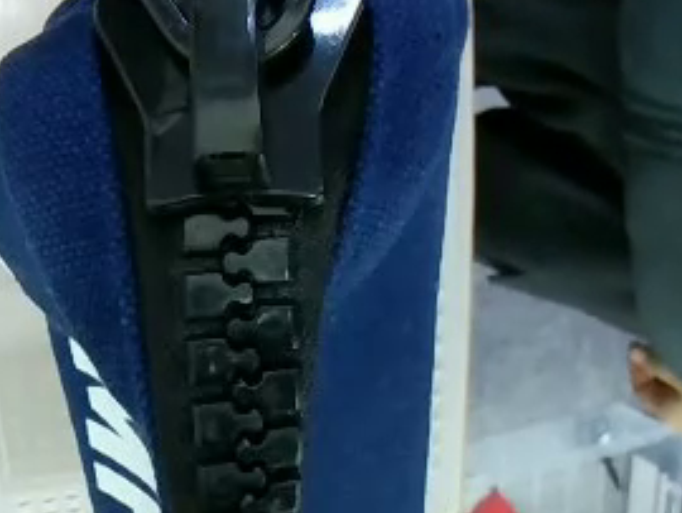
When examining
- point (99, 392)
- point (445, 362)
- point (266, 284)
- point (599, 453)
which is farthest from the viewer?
point (599, 453)

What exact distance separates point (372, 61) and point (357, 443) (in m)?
0.053

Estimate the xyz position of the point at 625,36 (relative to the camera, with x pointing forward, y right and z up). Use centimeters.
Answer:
(46.1, 15.0, 11.7)

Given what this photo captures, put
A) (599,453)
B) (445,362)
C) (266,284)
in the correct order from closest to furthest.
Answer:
(266,284), (445,362), (599,453)

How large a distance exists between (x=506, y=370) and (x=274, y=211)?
1483mm

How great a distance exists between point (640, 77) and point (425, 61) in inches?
14.77

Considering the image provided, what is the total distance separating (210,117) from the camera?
0.095m

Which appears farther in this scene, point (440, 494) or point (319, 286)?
point (440, 494)

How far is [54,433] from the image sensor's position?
1.315ft

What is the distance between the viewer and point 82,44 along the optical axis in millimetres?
106

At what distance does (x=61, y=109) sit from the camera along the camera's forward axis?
10.4 cm

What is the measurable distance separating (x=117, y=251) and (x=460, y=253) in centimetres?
27.9

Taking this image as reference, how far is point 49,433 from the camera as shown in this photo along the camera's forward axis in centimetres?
40.0

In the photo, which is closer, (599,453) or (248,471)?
(248,471)

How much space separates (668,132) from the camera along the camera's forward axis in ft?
1.455

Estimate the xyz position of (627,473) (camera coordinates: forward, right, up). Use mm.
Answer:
(1658, 552, -397)

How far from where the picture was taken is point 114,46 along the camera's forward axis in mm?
102

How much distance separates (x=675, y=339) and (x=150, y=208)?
1.402ft

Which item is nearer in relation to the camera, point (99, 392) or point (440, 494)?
point (99, 392)

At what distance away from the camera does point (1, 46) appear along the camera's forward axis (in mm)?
360

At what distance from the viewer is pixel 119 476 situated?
0.124 meters

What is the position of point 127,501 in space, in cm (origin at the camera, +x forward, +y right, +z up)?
(12.5, -3.0, -3.5)

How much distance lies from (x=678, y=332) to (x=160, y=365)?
0.417 meters
